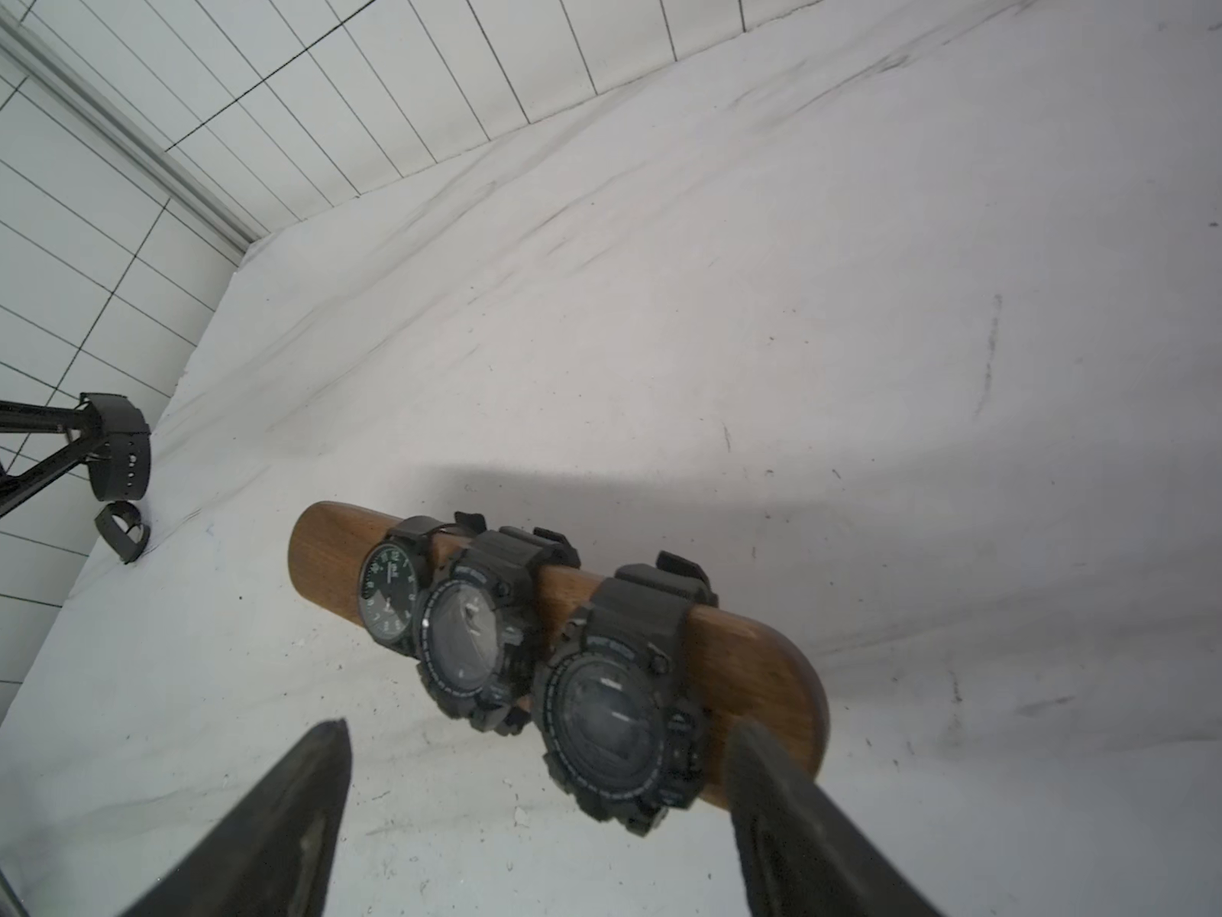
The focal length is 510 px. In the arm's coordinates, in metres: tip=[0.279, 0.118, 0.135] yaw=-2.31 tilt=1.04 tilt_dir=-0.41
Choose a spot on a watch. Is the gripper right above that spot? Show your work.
Watch: pixel (620, 717)
Going straight down, the gripper lands at: (699, 750)
Error right in the image ≈ 0.002 m
Error up in the image ≈ 0.008 m
Image right, in the arm's axes = (cos(yaw), sin(yaw)) = (cos(-2.31), sin(-2.31)) = (-0.674, -0.739)
Image up, in the arm's axes = (-sin(yaw), cos(yaw)) = (0.739, -0.674)
Move = error right × image right + error up × image up = 0.002 × (-0.674, -0.739) + 0.008 × (0.739, -0.674) = (0.005, -0.007) m
New position = tip + move = (0.279, 0.118) + (0.005, -0.007) = (0.284, 0.111) m
Distance to move = √(0.005² + (-0.007)²) = 0.009 m
Lined up (within 0.02 m)? 0.009 < 0.02, so yes
